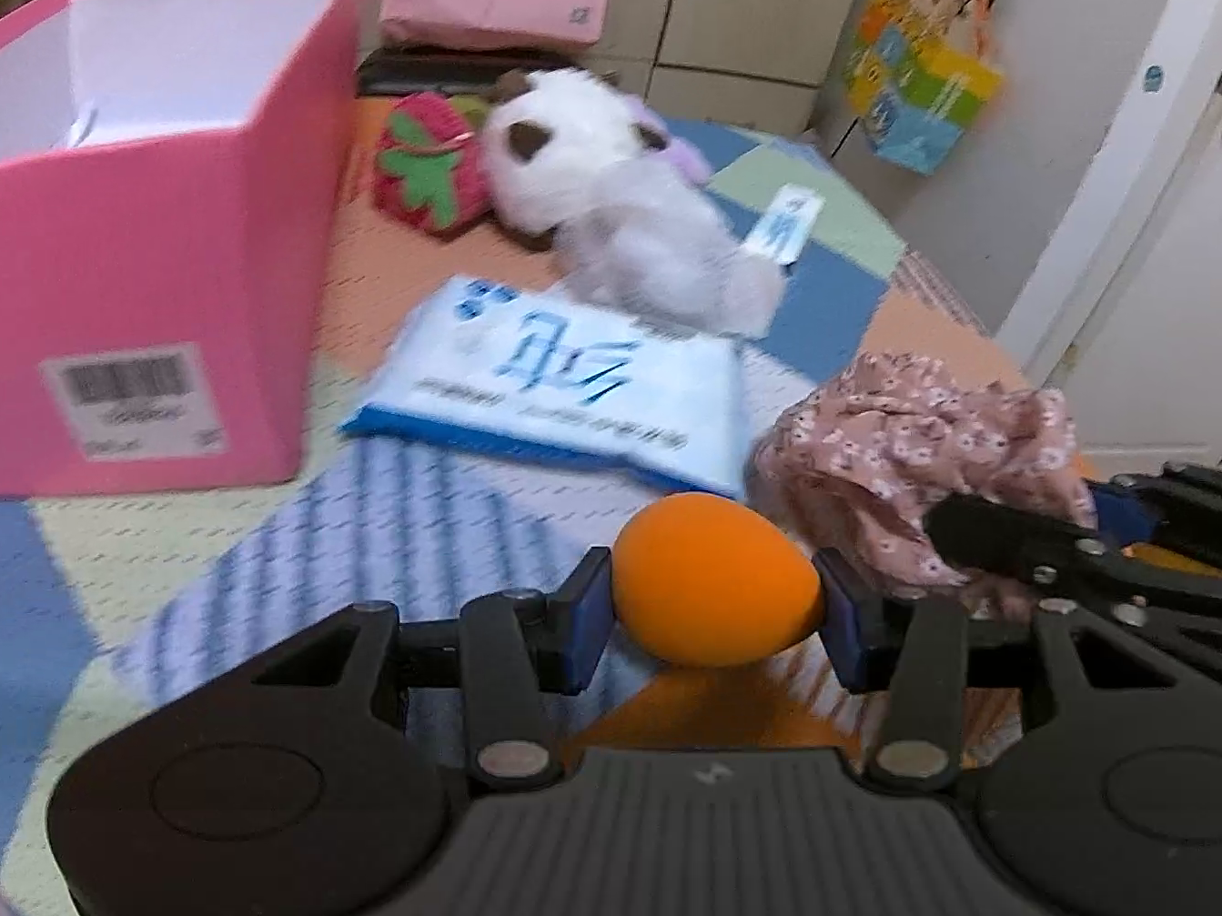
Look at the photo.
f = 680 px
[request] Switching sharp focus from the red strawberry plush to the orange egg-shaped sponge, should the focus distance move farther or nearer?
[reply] nearer
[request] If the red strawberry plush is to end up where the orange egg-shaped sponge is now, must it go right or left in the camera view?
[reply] right
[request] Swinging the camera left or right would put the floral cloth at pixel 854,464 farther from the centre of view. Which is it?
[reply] left
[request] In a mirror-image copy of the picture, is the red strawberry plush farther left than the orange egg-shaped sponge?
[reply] no
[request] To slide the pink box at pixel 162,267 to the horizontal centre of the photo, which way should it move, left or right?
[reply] right
